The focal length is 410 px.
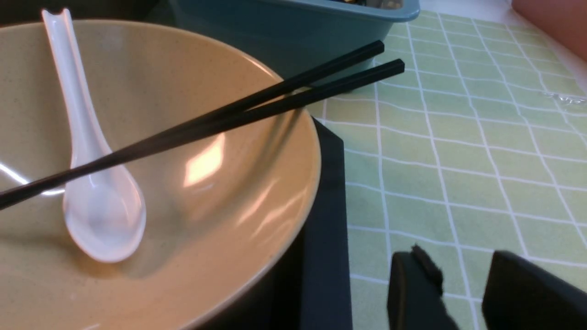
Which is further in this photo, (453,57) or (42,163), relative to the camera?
(453,57)

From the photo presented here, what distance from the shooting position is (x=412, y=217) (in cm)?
25.9

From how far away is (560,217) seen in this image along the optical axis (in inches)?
10.71

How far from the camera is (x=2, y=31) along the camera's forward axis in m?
0.222

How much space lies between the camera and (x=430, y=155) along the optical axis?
12.02 inches

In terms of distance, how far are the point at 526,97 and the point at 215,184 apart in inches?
11.88

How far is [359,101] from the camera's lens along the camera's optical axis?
13.65 inches

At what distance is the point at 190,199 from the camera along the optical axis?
0.800 feet

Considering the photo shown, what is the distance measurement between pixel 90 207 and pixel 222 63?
4.20 inches

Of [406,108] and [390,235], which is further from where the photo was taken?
[406,108]

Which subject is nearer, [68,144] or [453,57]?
[68,144]

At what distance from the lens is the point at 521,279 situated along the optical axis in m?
0.105

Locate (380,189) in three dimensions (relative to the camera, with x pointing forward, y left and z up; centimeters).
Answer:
(27.4, -5.8, -1.2)

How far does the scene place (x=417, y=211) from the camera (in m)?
0.263

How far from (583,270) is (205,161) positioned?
22.9 cm

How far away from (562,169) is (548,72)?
0.160m

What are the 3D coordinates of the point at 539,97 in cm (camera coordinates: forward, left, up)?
(38.4, -22.7, 6.8)

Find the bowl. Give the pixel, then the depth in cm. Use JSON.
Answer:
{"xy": [229, 183], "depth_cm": 23.5}
